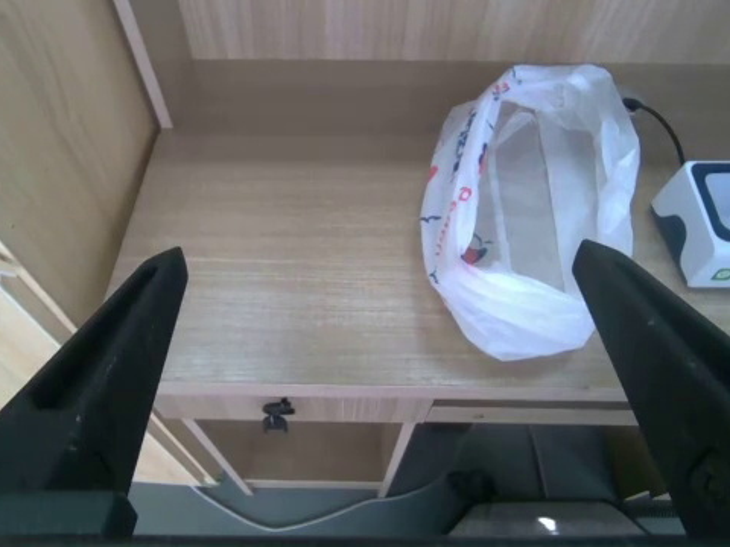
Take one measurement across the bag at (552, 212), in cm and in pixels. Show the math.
Real size ~ 19.1 cm
Opposite edges: (423, 202), (629, 219)
Size in the image = sqrt((629 - 423)**2 + (219 - 202)**2) = 207 px
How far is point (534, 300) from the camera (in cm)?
37.7
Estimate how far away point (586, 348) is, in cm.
45.5
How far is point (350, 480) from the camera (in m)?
0.955
